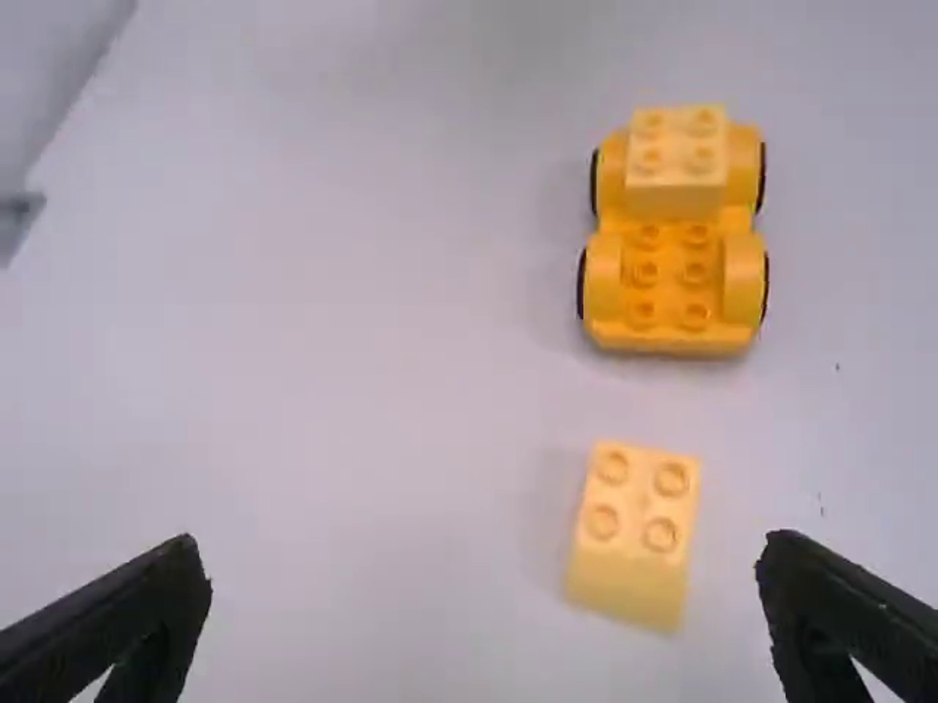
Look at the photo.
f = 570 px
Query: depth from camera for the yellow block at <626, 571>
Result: Approx. 15.7 cm.
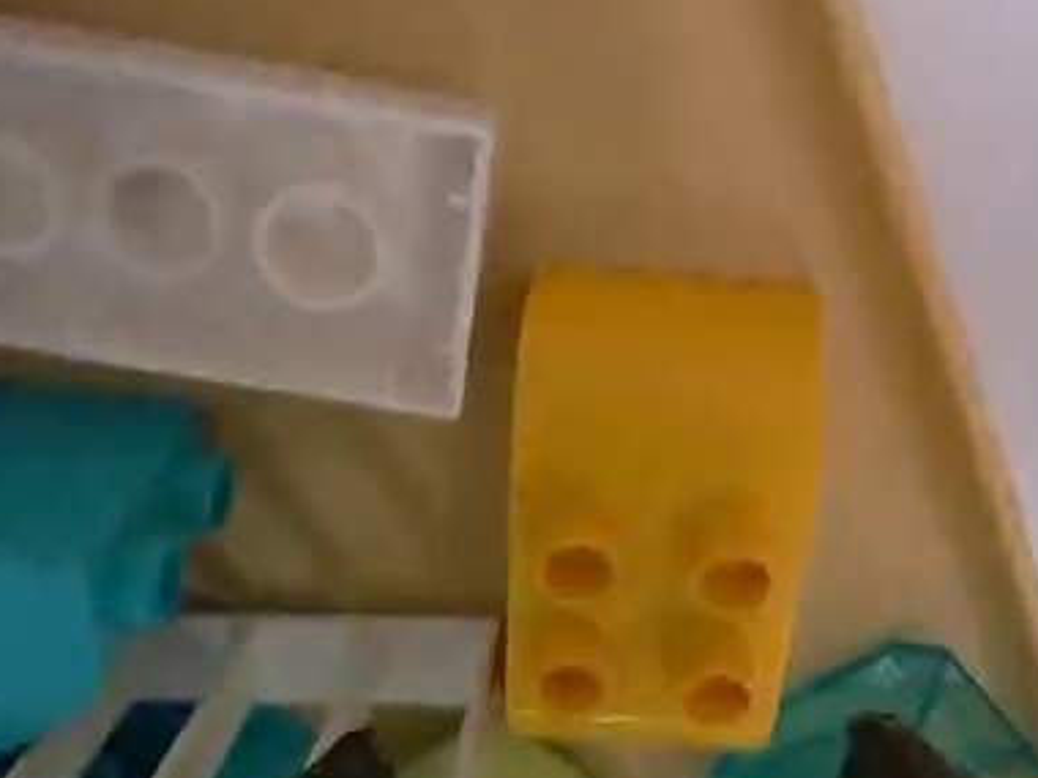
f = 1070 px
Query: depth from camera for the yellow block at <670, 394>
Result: Approx. 10.9 cm.
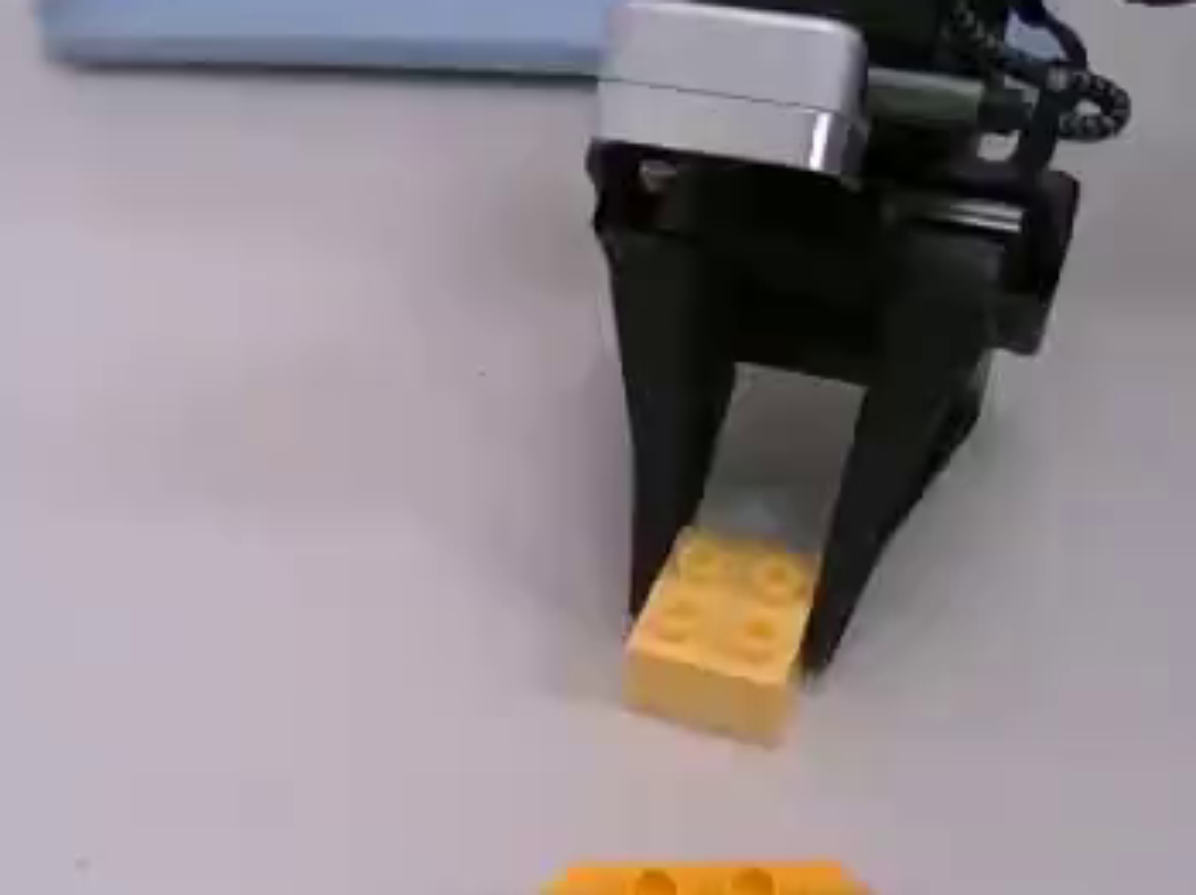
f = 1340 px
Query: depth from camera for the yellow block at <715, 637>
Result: Approx. 26.7 cm.
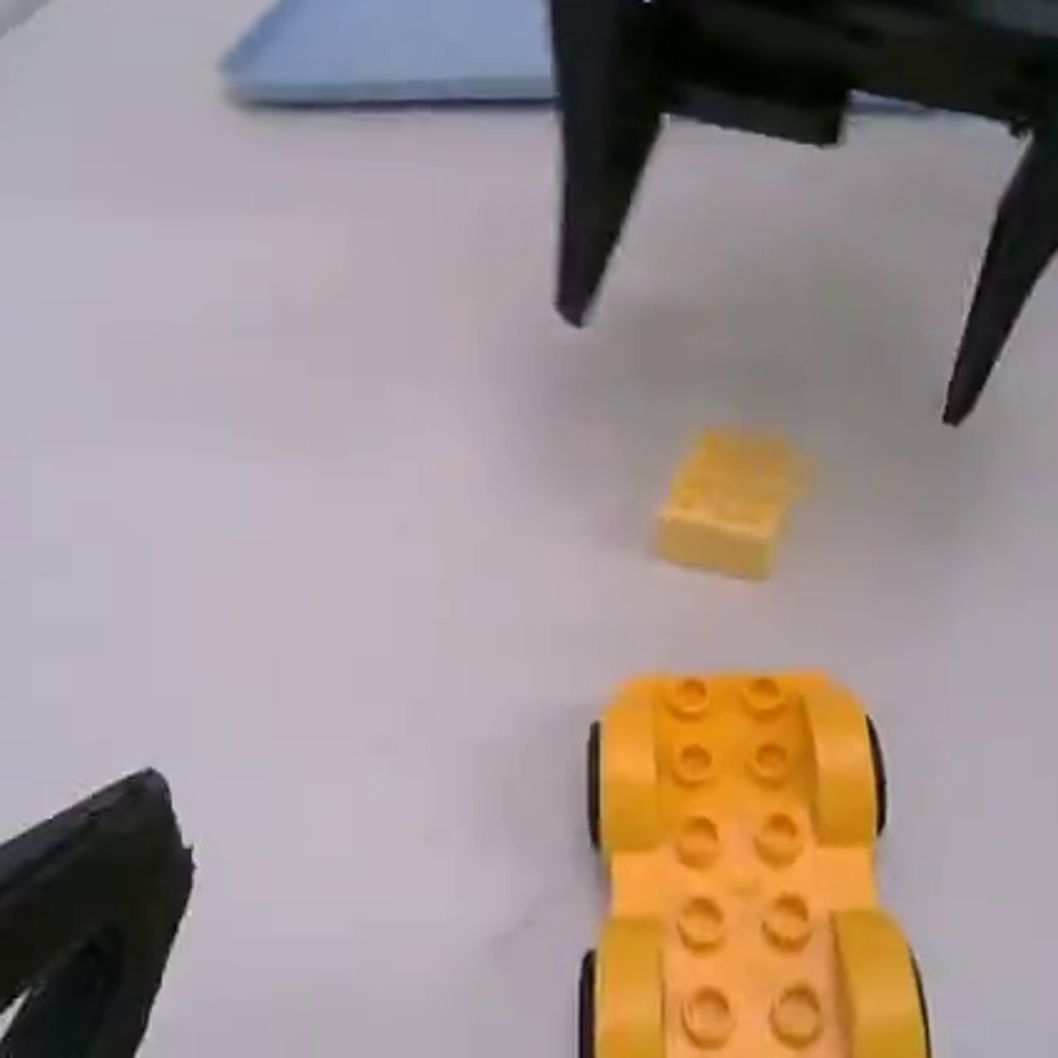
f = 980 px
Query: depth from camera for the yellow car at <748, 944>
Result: Approx. 18.1 cm.
